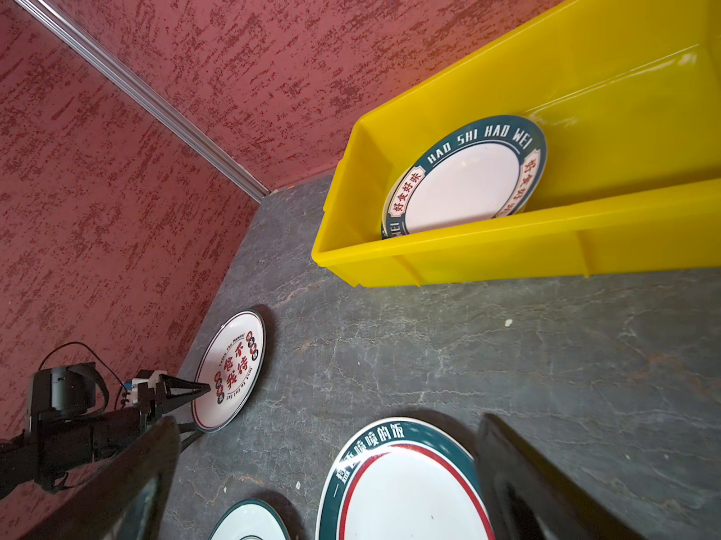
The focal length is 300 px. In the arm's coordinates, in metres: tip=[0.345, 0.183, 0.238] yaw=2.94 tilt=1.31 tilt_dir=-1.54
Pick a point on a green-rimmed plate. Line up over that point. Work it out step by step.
Green-rimmed plate: pixel (401, 484)
Where the gripper would land: (529, 516)
Offset right in the picture ≈ -0.094 m
Offset up in the picture ≈ 0.026 m
Picture right, in the arm's axes = (cos(yaw), sin(yaw)) = (cos(2.94), sin(2.94)) = (-0.980, 0.200)
Picture up, in the arm's axes = (-sin(yaw), cos(yaw)) = (-0.200, -0.980)
Move = offset right × picture right + offset up × picture up = -0.094 × (-0.980, 0.200) + 0.026 × (-0.200, -0.980) = (0.087, -0.044) m
New position = tip + move = (0.345, 0.183) + (0.087, -0.044) = (0.432, 0.139) m
Distance to move = √(0.087² + (-0.044)²) = 0.097 m
Already lined up (within 0.02 m)? 0.097 ≥ 0.02, so no
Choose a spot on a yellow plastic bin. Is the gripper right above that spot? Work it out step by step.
Yellow plastic bin: pixel (632, 77)
Where the gripper would land: (529, 516)
Offset right in the picture ≈ 0.236 m
Offset up in the picture ≈ 0.313 m
Picture right, in the arm's axes = (cos(yaw), sin(yaw)) = (cos(2.94), sin(2.94)) = (-0.980, 0.200)
Picture up, in the arm's axes = (-sin(yaw), cos(yaw)) = (-0.200, -0.980)
Move = offset right × picture right + offset up × picture up = 0.236 × (-0.980, 0.200) + 0.313 × (-0.200, -0.980) = (-0.294, -0.260) m
New position = tip + move = (0.345, 0.183) + (-0.294, -0.260) = (0.051, -0.077) m
Distance to move = √((-0.294)² + (-0.260)²) = 0.392 m
Lined up (within 0.02 m)? 0.392 ≥ 0.02, so no
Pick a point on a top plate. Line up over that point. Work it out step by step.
Top plate: pixel (473, 178)
Where the gripper would land: (529, 516)
Offset right in the picture ≈ 0.072 m, ignoring height (the point only appears left of the landing spot because of the viewpoint)
Offset up in the picture ≈ 0.271 m
Picture right, in the arm's axes = (cos(yaw), sin(yaw)) = (cos(2.94), sin(2.94)) = (-0.980, 0.200)
Picture up, in the arm's axes = (-sin(yaw), cos(yaw)) = (-0.200, -0.980)
Move = offset right × picture right + offset up × picture up = 0.072 × (-0.980, 0.200) + 0.271 × (-0.200, -0.980) = (-0.125, -0.251) m
New position = tip + move = (0.345, 0.183) + (-0.125, -0.251) = (0.220, -0.068) m
Distance to move = √((-0.125)² + (-0.251)²) = 0.280 m
Already lined up (within 0.02 m)? 0.280 ≥ 0.02, so no
